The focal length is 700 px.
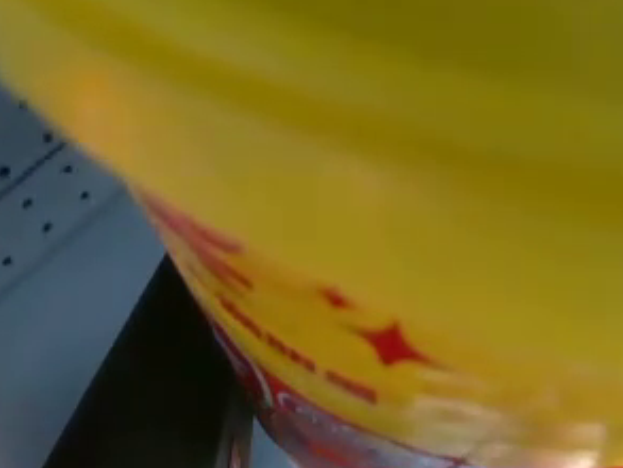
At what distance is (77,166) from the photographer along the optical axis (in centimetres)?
35.5

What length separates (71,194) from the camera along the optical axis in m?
0.362

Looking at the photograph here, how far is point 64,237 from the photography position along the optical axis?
0.376 metres

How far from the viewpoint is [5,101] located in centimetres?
30.3

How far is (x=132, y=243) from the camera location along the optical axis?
37.5cm

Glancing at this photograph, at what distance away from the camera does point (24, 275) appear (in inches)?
14.50

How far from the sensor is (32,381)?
34.2 centimetres

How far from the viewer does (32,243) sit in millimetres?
360
